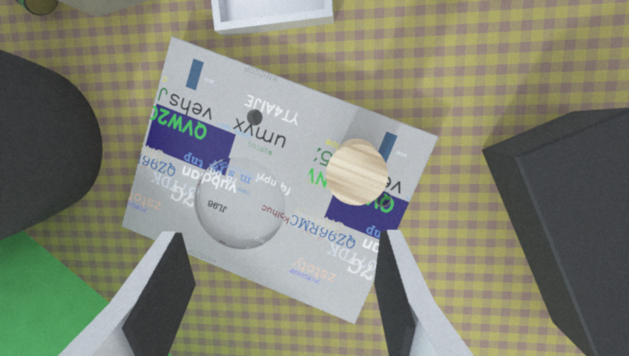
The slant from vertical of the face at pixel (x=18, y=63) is 8°.
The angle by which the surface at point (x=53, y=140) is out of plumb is 6°.
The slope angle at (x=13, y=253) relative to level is 90°.
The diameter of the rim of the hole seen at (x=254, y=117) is 0.9 cm.
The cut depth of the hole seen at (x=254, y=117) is 1.0 cm.
